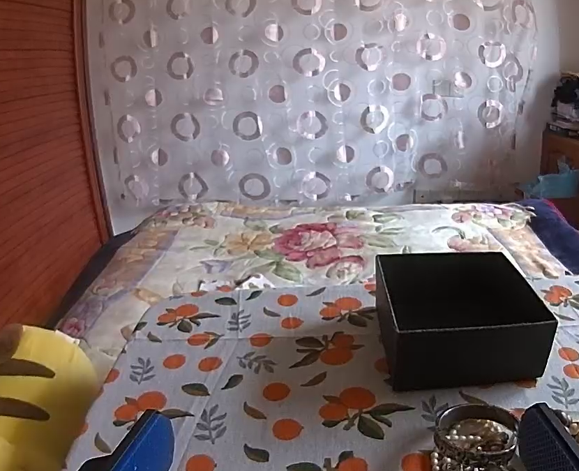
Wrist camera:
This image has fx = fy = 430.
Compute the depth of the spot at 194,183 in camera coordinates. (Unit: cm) 223.5 cm, roughly.
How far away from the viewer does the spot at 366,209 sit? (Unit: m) I'd estimate 1.464 m.
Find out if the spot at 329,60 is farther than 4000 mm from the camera No
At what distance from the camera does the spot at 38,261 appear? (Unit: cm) 94.7 cm from the camera.
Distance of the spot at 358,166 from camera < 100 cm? No
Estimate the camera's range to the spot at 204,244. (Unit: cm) About 127.7 cm.
